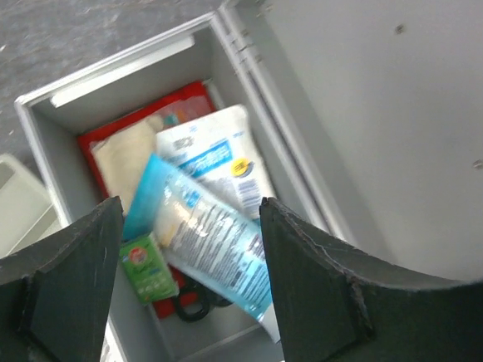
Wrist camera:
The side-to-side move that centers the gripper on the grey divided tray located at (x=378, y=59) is 11.3 cm to the right.
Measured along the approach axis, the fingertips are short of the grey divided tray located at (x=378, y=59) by 10.4 cm.
